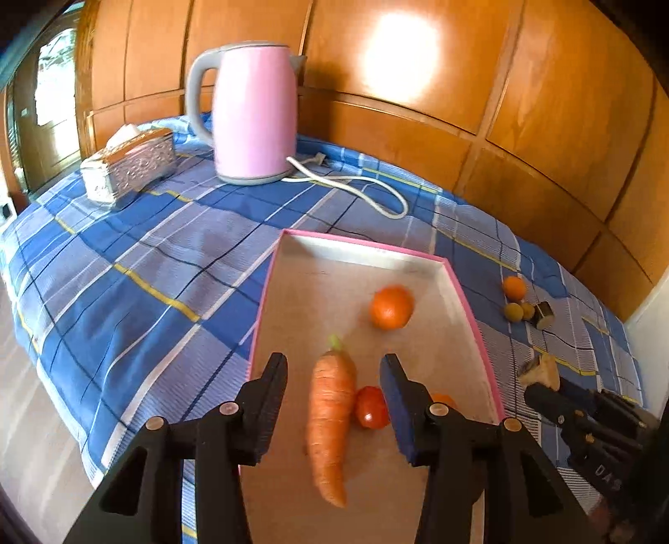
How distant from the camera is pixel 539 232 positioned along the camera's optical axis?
0.426 meters

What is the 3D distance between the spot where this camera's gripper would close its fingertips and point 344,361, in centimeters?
3.5

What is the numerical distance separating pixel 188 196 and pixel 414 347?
14.79 inches

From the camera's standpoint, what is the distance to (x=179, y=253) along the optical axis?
9.76 inches

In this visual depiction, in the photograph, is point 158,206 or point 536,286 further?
point 536,286

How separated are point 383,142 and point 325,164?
0.131 meters

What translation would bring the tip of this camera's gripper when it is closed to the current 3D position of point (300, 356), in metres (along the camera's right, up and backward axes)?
(-0.024, -0.015, -0.062)

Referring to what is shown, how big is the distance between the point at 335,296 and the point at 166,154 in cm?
41.9

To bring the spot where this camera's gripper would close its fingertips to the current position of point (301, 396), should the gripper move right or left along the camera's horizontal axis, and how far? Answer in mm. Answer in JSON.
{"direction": "left", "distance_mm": 22}

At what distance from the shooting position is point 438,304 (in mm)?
261

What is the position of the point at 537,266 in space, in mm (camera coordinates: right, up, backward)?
(395, 48, -378)

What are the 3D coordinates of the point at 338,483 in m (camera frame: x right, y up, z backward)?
(0.004, -0.112, -0.120)

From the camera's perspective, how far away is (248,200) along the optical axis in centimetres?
34.1

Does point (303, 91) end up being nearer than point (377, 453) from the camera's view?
No

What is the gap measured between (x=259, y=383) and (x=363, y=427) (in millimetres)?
103

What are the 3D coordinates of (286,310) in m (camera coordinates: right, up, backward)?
(-0.039, -0.016, -0.218)

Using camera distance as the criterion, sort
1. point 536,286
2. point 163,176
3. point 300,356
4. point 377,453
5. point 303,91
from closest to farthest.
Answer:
point 377,453
point 300,356
point 536,286
point 163,176
point 303,91

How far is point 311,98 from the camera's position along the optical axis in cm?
42.5

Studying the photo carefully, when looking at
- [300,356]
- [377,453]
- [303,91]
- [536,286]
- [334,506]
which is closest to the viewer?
[334,506]

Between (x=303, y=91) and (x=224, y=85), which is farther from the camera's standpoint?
(x=303, y=91)

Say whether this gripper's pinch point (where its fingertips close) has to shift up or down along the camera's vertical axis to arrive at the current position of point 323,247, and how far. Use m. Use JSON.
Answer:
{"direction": "up", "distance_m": 0.080}

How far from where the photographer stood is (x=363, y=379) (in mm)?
189

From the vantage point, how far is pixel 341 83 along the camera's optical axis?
15.27 inches

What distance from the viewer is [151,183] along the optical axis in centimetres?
34.7

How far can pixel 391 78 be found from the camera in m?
0.353

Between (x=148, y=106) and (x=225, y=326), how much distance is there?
87.9cm

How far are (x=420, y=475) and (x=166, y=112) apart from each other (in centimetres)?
96.5
